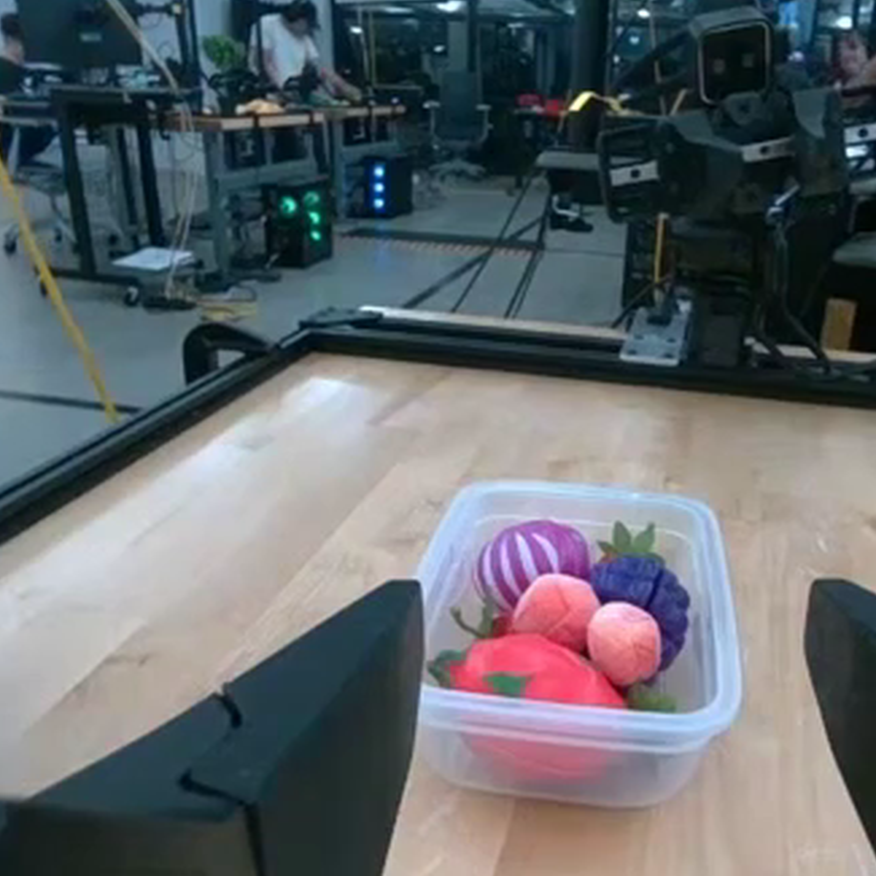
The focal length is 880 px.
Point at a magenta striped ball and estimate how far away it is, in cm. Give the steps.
Pixel: (540, 548)
Endpoints: (474, 584), (583, 537)
Apparent span = sqrt((583 - 474)^2 + (584 - 537)^2) = 119 px
Real span: about 5.3 cm
Distance = focal length * real span / apparent span = 880 * 5.3 / 119 = 39.2 cm
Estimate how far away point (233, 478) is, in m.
0.537
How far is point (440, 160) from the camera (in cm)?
463.9
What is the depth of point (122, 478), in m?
0.530
